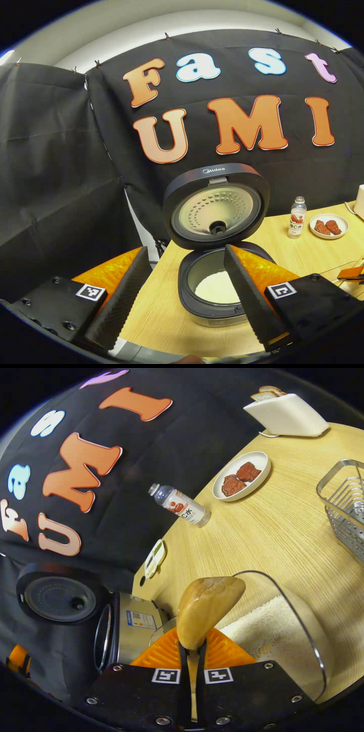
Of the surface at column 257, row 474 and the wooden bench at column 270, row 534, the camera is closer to the wooden bench at column 270, row 534.
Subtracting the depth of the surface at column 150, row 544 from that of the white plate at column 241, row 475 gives -43.7 cm.
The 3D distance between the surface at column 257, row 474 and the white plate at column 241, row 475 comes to 6.9 cm.
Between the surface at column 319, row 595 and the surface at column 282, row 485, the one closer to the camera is the surface at column 319, row 595.
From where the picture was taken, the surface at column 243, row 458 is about 41.3 cm away.
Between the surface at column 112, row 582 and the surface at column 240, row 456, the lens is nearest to the surface at column 240, row 456.
